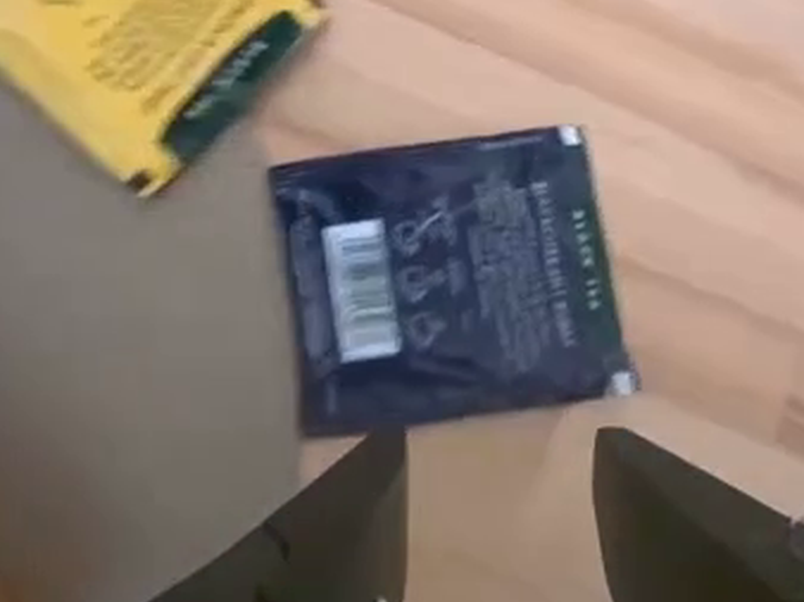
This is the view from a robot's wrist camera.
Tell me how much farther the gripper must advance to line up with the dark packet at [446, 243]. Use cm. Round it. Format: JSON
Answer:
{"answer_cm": 8}
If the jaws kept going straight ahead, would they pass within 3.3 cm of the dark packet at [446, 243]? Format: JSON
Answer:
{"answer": true}
